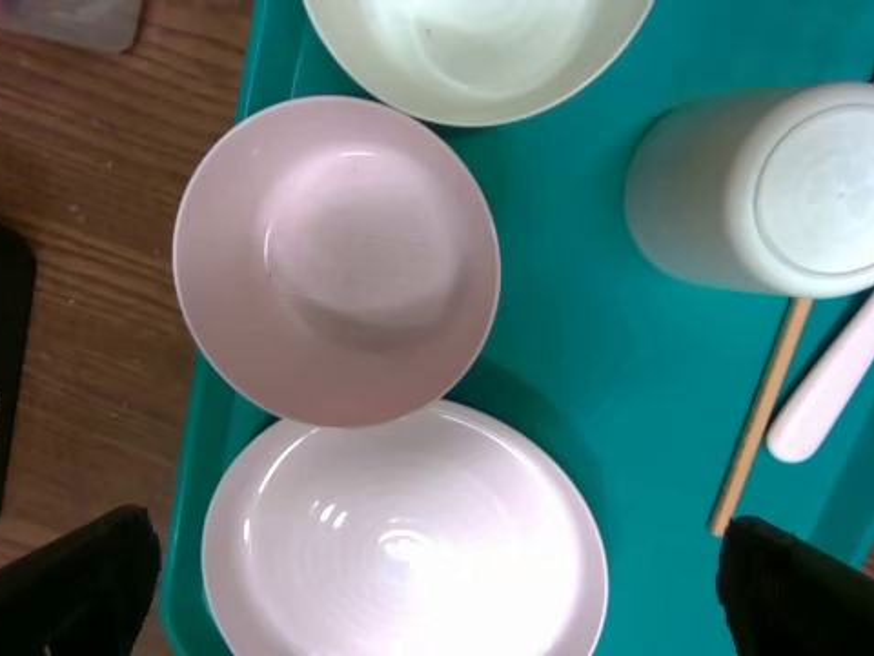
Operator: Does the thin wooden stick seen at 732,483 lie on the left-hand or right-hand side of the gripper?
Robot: right
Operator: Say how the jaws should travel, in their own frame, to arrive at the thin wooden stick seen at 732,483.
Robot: Right by 12.9cm / down by 10.3cm / forward by 13.3cm
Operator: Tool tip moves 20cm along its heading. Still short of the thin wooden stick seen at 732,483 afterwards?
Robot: No
